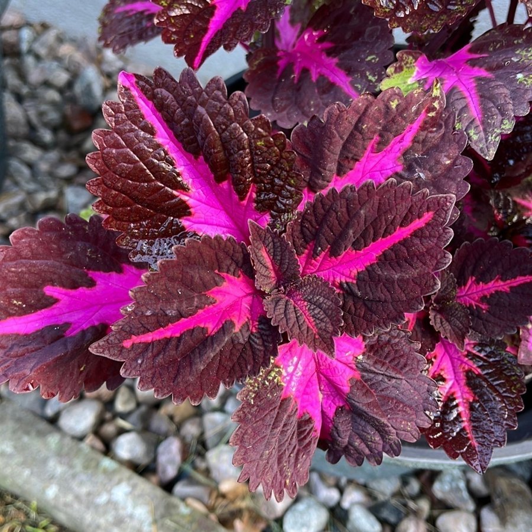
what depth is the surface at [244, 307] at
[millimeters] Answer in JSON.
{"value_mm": 344}
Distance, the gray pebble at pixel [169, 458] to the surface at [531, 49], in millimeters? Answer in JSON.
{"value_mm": 321}
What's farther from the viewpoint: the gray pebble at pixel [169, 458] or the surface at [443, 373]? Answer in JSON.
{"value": "gray pebble at pixel [169, 458]"}
